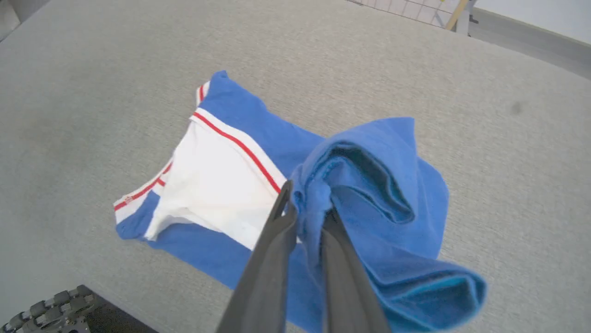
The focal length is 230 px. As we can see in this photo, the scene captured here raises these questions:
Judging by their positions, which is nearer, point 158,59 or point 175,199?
point 175,199

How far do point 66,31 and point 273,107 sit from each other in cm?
37.9

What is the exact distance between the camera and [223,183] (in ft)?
0.710

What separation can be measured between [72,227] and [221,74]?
0.232 meters

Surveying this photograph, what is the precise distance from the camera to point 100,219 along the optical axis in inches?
9.34

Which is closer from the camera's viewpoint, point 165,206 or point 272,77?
point 165,206

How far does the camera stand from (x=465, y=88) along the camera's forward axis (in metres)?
0.280

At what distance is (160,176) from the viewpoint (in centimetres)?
23.9

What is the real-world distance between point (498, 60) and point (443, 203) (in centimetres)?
24.6

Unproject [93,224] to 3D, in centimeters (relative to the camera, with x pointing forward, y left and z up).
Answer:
(23.6, 21.7, -6.3)

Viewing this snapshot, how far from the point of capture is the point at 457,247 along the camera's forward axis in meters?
0.209

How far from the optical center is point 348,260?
66 millimetres

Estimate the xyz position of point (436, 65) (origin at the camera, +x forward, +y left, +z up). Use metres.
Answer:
(0.297, -0.183, 0.131)

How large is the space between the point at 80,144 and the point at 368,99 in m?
0.351

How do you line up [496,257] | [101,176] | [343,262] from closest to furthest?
[343,262]
[496,257]
[101,176]

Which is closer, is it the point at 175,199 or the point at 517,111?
the point at 175,199

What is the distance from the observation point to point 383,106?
0.876 ft

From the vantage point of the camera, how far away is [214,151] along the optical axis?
22.6cm

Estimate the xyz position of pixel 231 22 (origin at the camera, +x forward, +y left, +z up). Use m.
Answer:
(0.330, 0.096, 0.209)

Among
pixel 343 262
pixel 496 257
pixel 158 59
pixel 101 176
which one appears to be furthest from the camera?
pixel 158 59

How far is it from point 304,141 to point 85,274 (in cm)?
25.8

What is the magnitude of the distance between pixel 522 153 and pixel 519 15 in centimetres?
89.3

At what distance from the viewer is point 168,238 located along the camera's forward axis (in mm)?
220
